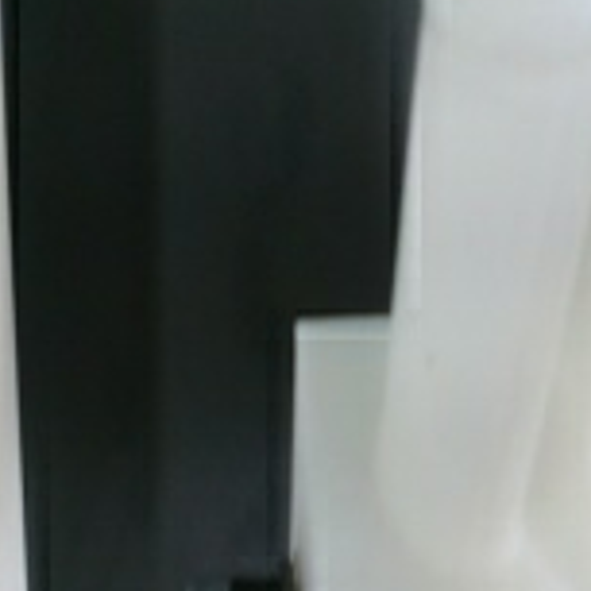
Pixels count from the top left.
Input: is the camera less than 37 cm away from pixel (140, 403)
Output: yes
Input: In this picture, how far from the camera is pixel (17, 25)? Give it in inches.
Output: Seen from the camera, pixel (17, 25) lies at a depth of 5.3 in.
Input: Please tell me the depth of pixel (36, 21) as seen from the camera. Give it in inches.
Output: In this image, the depth of pixel (36, 21) is roughly 5.4 in.
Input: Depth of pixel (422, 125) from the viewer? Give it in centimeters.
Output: The z-distance from the camera to pixel (422, 125) is 12.9 cm.
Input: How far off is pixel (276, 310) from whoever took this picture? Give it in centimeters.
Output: Pixel (276, 310) has a depth from the camera of 15.0 cm.
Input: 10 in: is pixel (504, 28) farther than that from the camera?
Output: no
